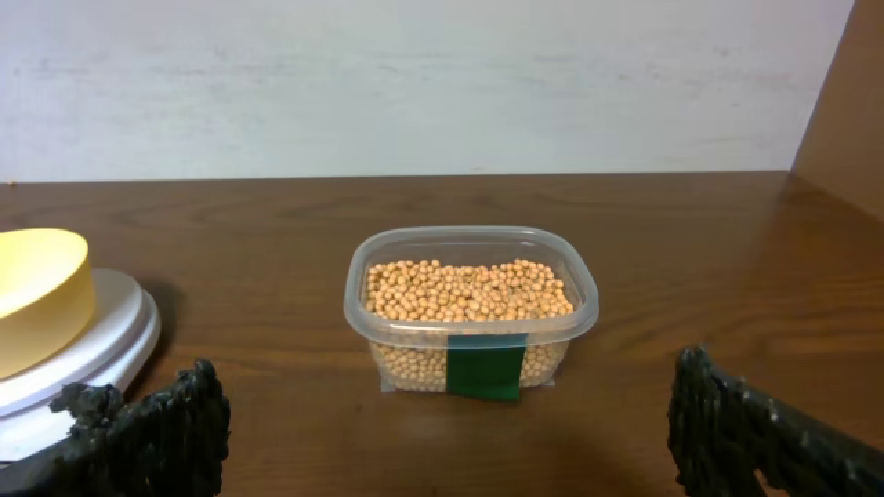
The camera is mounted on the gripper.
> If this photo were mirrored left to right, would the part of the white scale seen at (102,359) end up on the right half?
yes
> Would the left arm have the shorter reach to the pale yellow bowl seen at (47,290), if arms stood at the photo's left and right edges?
yes
